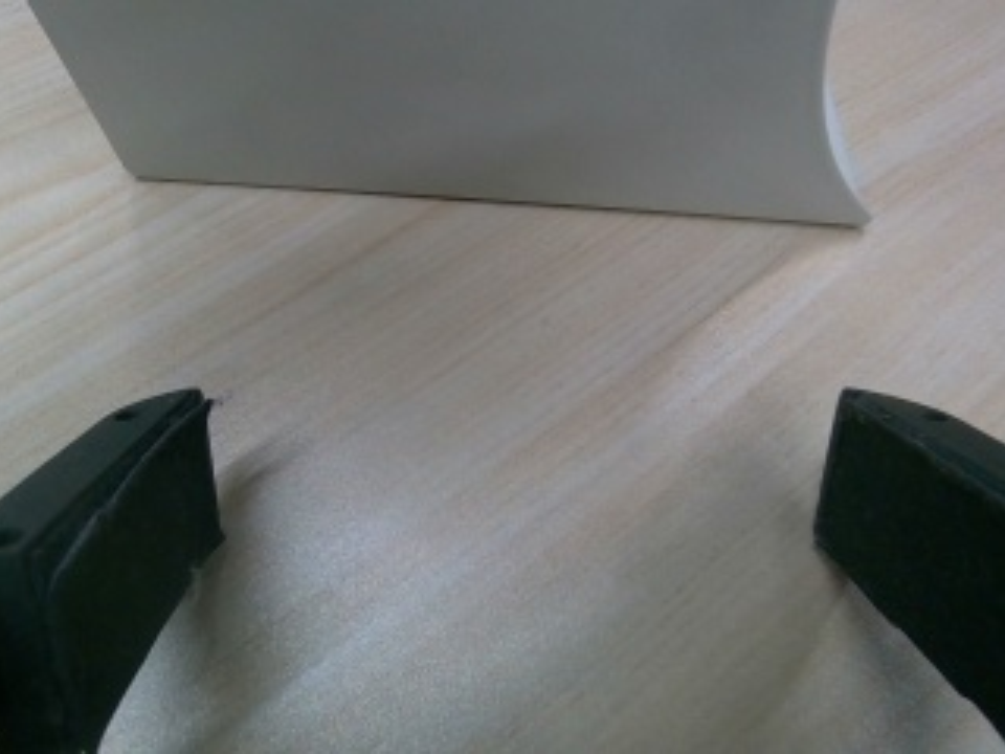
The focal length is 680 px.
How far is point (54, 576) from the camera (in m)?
0.06
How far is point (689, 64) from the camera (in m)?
0.11
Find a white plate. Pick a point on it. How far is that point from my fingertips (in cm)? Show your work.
Where the fingertips would meet: pixel (504, 422), depth ≈ 11.4 cm
White plate: pixel (456, 95), depth ≈ 11.5 cm
Forward = object depth - fingertip depth = 11.5 - 11.4 = 0.1 cm
Right of the fingertips ≈ -0.8 cm
Down from the fingertips ≈ -5.5 cm
Straight-line distance = sqrt(forward^2 + right^2 + down^2) = sqrt(0.1^2 + (-0.8)^2 + (-5.5)^2) = 5.6 cm
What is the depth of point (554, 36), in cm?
10.4
